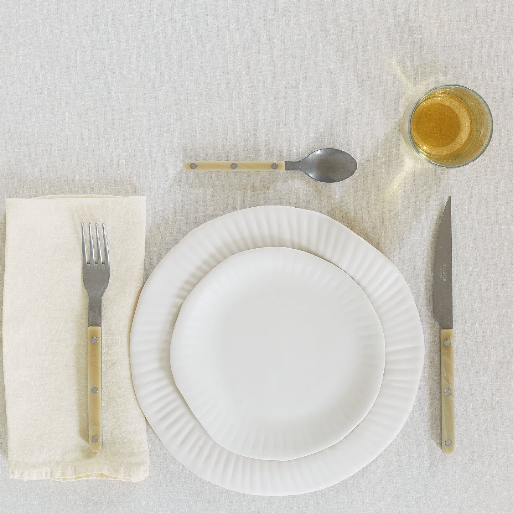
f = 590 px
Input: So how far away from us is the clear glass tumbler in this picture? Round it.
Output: 53 cm
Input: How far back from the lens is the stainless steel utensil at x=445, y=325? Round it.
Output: 54 cm
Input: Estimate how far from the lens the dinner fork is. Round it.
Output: 53 cm
